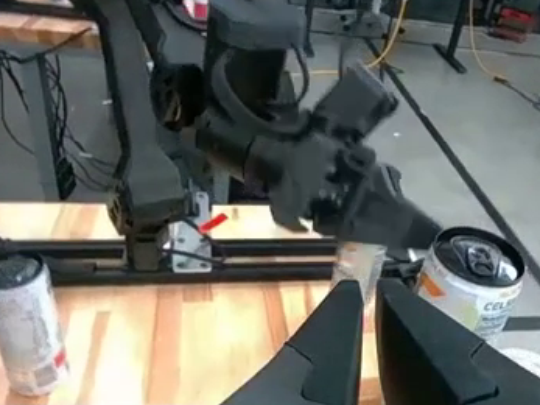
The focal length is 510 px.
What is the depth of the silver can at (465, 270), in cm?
28.2
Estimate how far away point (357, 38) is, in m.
4.43
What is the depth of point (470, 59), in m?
4.79
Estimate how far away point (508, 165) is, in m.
3.08
